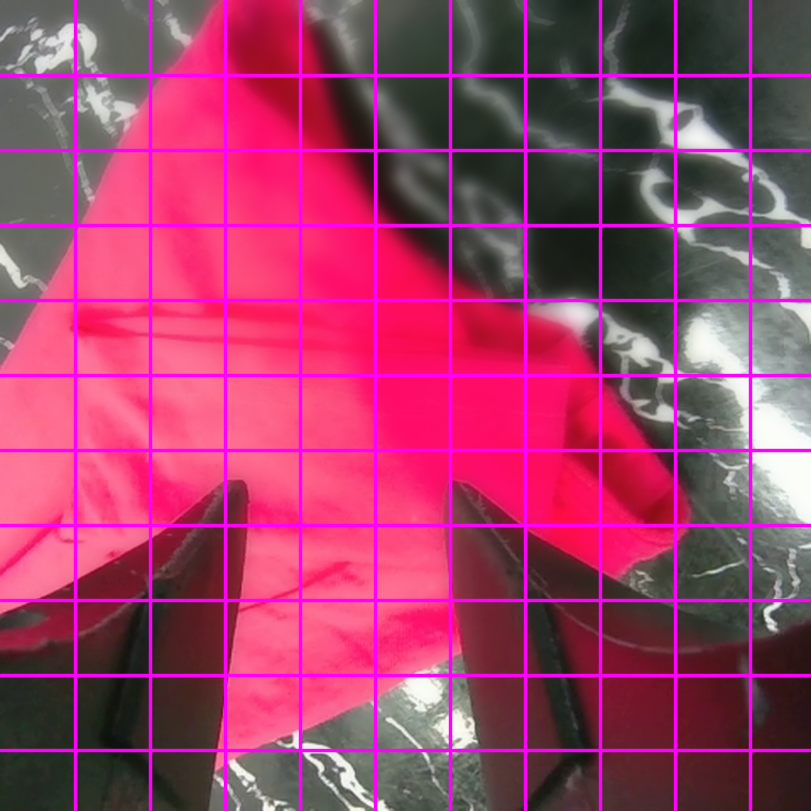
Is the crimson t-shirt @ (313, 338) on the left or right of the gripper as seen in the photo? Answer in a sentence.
For the crimson t-shirt @ (313, 338), it's left.
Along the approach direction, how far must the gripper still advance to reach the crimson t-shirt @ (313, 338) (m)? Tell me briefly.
Roughly 0.082 metres.
